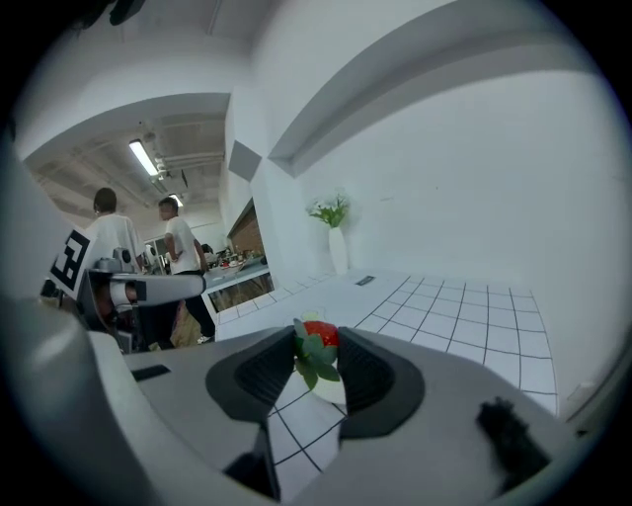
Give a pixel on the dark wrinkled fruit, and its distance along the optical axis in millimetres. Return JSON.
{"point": null, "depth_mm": null}

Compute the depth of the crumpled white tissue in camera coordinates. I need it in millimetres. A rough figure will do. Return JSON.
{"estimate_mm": null}

